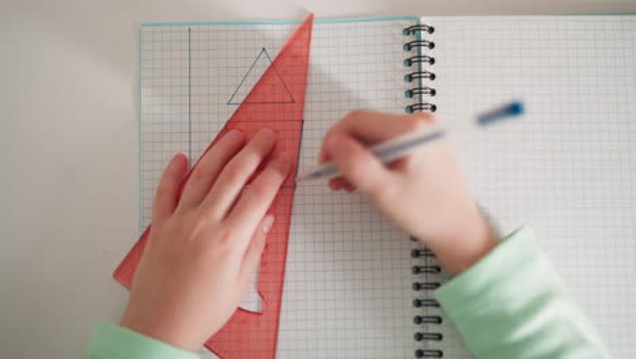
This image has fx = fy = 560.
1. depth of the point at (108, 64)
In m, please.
Around 0.415 m.
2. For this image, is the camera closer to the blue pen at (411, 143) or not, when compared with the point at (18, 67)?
Yes.
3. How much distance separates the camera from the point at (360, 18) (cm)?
Estimated at 41.1 cm.
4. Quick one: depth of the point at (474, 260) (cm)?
36.3 cm, roughly.
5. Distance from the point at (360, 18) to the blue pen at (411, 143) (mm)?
Roughly 144 mm in a straight line.
